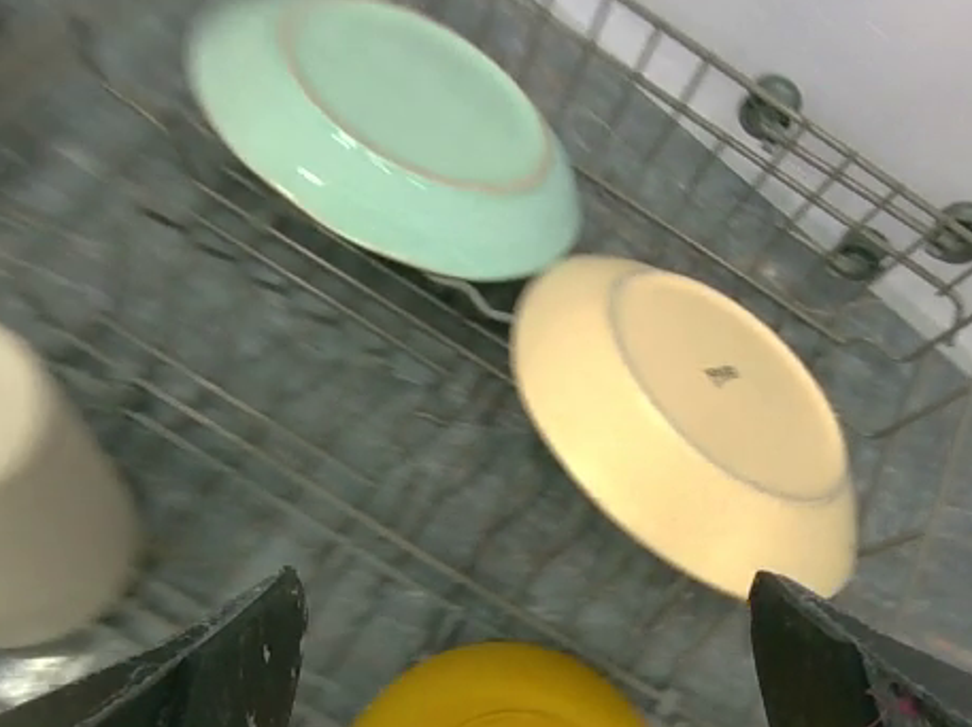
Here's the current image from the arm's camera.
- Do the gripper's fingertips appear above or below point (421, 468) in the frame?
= Below
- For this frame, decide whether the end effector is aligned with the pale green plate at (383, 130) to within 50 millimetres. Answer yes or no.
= No
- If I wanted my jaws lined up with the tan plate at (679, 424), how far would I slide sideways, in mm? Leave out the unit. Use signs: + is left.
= -59
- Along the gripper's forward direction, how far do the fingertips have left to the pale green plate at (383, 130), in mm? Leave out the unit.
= 274
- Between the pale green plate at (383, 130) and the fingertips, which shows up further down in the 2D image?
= The fingertips
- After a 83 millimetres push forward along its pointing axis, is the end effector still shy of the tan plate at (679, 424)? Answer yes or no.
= Yes
